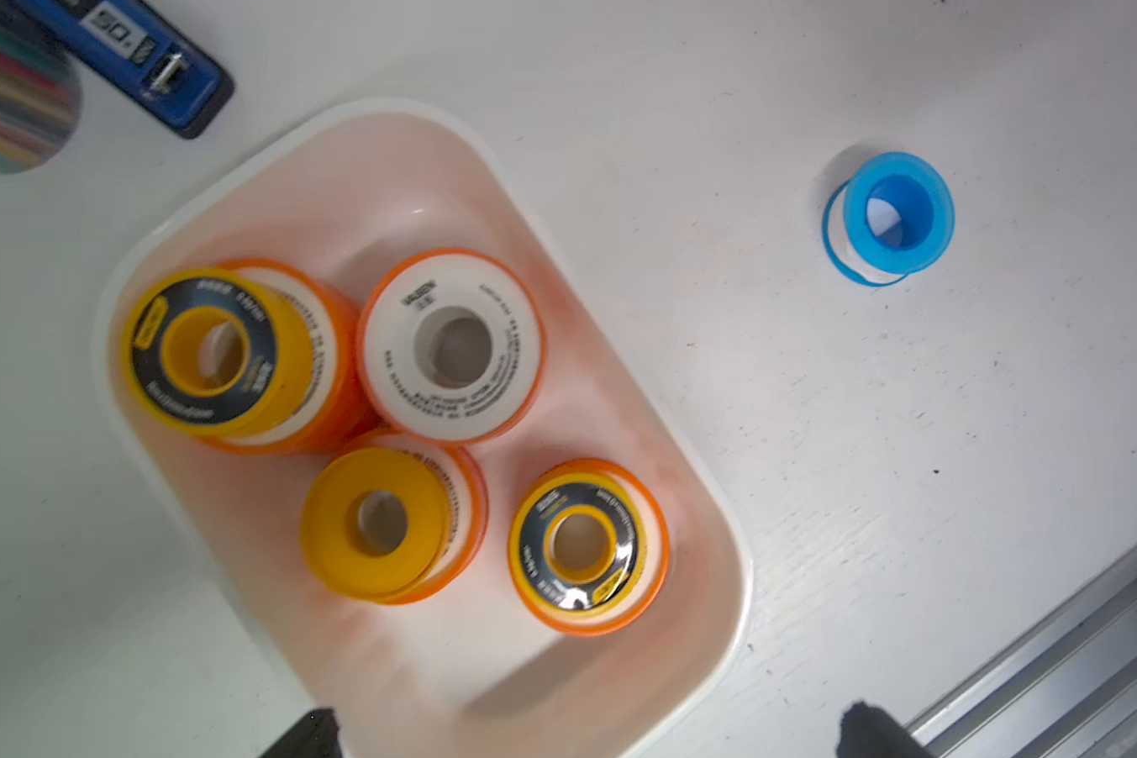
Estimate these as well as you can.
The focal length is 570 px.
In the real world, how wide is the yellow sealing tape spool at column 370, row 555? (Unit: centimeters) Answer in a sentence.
The estimated width of the yellow sealing tape spool at column 370, row 555 is 5.6 cm.

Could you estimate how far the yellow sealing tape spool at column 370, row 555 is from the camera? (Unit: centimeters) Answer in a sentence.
The estimated depth of the yellow sealing tape spool at column 370, row 555 from the camera is 22.8 cm.

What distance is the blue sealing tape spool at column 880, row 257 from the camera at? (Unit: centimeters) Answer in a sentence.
Looking through the camera, the blue sealing tape spool at column 880, row 257 is about 26.1 cm away.

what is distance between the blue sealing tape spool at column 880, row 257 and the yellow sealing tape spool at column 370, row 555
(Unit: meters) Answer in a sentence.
The estimated distance from the yellow sealing tape spool at column 370, row 555 to the blue sealing tape spool at column 880, row 257 is 0.254 m.

